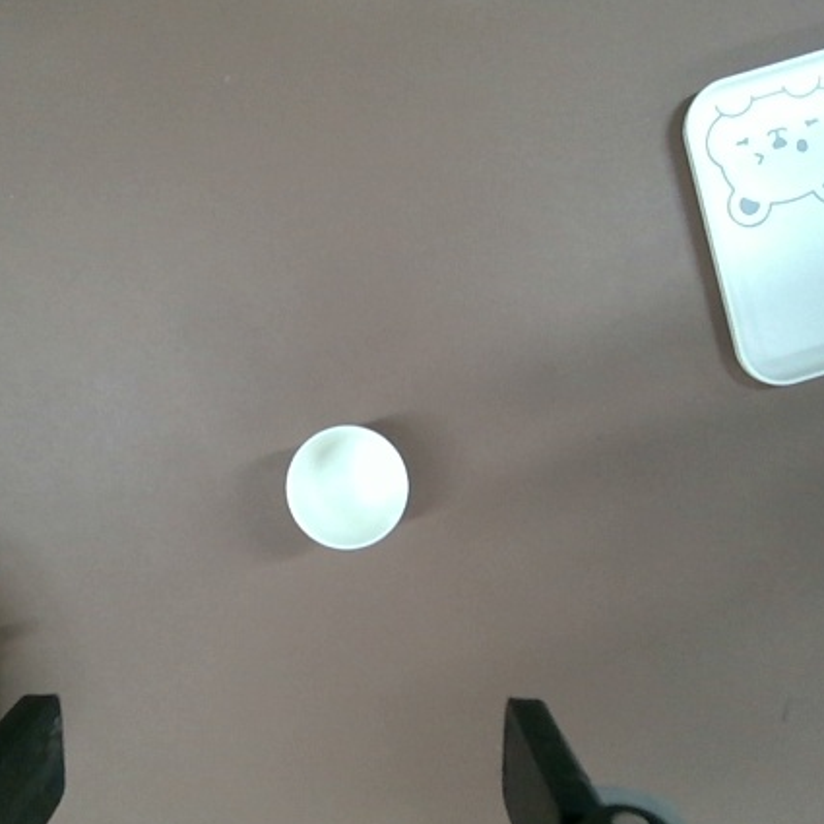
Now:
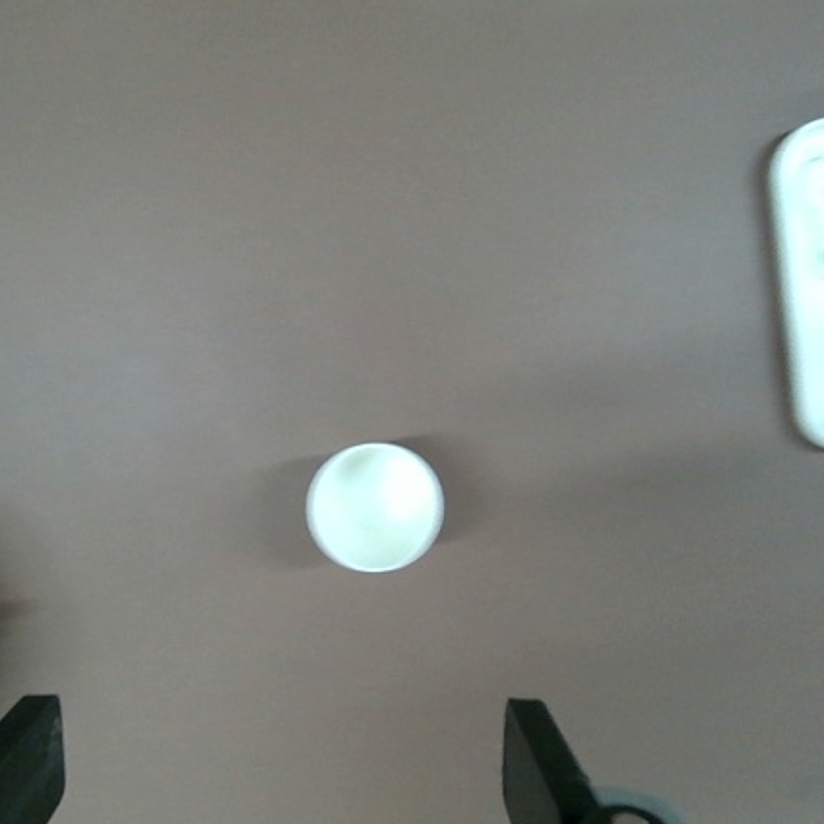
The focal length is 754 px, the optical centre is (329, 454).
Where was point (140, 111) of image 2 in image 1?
[83, 140]
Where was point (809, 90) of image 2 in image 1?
[707, 54]
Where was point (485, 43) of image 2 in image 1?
[402, 42]
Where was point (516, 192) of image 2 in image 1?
[448, 178]
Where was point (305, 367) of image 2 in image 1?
[268, 365]
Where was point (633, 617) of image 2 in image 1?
[607, 567]
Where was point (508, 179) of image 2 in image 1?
[439, 166]
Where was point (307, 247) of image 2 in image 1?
[256, 251]
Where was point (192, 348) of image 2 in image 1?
[158, 359]
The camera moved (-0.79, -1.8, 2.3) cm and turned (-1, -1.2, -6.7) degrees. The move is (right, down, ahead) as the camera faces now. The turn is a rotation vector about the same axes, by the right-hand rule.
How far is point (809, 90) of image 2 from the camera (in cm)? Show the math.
Same point in image 1: (707, 54)
Lens distortion: small
Without the rotation = (707, 54) rotated by (1, 1.2, 6.7) degrees = (776, 81)
Parallax in x = 776 - 809 = -33 px
Pixels from centre = 776 - 329 = 447 px
Depth = (focal length · move right - pixels from centre · move ahead) / parallax = (754 · (-0.79) - 447 · 2.3) / (-33) = (-595.66 - 1028.1) / (-33) = -1623.76 / (-33) = 49.2 cm
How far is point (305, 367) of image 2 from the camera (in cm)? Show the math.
Same point in image 1: (268, 365)
Lens distortion: small
Without the rotation = (268, 365) rotated by (1, 1.2, 6.7) degrees = (295, 346)
Parallax in y = 346 - 367 = -21 px
Pixels from centre = 346 - 454 = -108 px
Depth = (focal length · move down - pixels from centre · move ahead) / parallax = (754 · (-1.8) - (-108) · 2.3) / (-21) = (-1357.2 - (-248.4)) / (-21) = -1108.8 / (-21) = 52.8 cm
